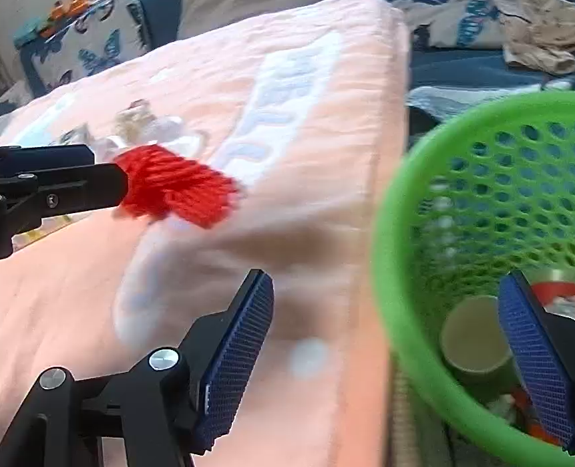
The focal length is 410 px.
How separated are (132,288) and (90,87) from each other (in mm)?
527

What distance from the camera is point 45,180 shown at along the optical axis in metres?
0.147

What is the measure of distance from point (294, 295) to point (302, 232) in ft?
0.145

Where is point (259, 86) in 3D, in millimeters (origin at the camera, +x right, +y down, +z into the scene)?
(-34, -155, 424)

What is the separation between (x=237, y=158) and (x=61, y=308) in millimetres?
200

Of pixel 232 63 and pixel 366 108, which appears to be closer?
pixel 366 108

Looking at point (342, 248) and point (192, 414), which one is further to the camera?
point (342, 248)

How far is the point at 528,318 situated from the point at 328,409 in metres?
0.124

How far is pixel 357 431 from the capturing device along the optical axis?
0.174 metres

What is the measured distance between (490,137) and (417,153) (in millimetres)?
67

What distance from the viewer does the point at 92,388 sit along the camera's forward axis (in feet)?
0.265

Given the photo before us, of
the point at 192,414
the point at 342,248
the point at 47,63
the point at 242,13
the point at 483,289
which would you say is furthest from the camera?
the point at 47,63

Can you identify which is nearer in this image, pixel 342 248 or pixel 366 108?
pixel 342 248

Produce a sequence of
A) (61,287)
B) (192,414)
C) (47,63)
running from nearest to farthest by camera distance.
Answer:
(192,414)
(61,287)
(47,63)

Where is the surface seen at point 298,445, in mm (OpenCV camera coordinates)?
(0, 102, 179)

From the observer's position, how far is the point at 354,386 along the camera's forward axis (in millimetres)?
189

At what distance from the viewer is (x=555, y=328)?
0.261 ft

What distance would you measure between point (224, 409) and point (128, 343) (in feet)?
0.643

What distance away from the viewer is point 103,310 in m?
0.283

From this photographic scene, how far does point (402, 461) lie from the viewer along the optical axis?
16.2 centimetres

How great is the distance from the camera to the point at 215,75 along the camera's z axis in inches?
18.68

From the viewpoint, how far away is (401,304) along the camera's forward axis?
192 mm

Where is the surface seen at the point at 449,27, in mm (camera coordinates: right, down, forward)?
(399, -525, 899)
